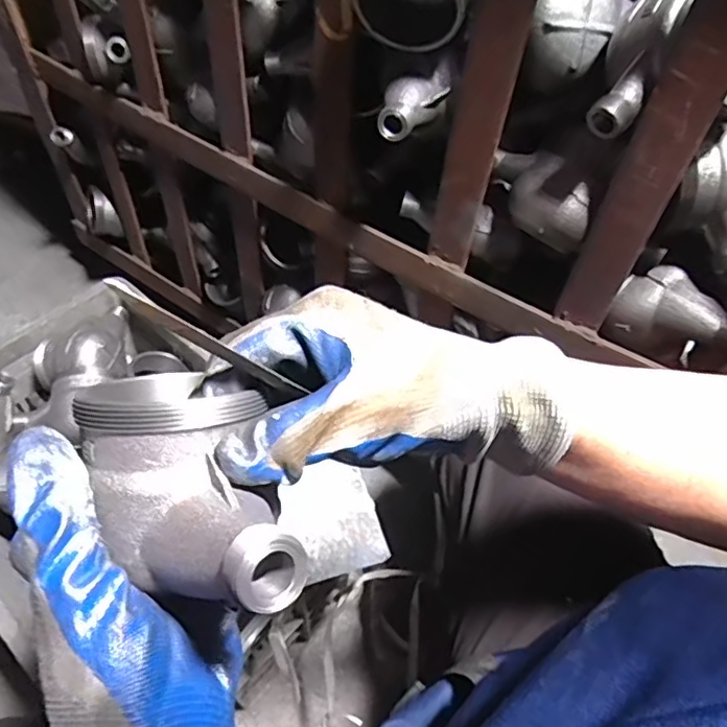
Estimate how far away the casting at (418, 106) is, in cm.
46.4
